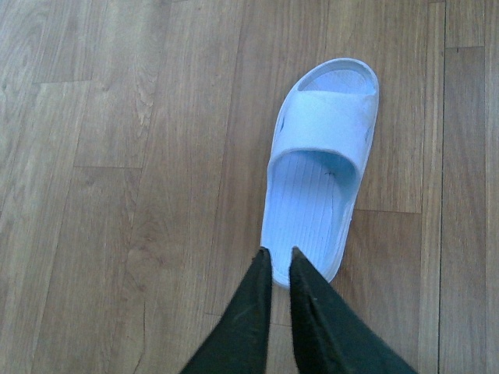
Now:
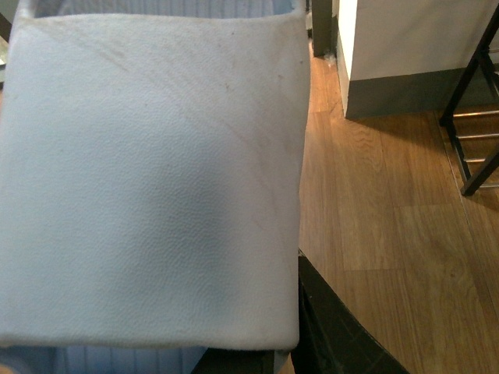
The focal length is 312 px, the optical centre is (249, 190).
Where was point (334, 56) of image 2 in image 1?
out of view
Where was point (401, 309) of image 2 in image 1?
out of view
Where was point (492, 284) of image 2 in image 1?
out of view
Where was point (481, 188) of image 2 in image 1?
out of view
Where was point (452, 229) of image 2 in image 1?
out of view
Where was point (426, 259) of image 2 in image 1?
out of view
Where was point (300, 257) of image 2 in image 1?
on the gripper
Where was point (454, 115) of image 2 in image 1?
out of view
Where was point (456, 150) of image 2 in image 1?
out of view
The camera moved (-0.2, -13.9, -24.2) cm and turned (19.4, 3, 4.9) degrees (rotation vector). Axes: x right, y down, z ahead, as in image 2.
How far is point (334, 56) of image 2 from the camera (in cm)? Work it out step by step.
In image 1: out of view, so can't triangulate
Depth by eye ≈ 82.9 cm
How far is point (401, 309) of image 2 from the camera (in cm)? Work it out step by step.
In image 1: out of view, so can't triangulate
Depth by eye ≈ 51.8 cm
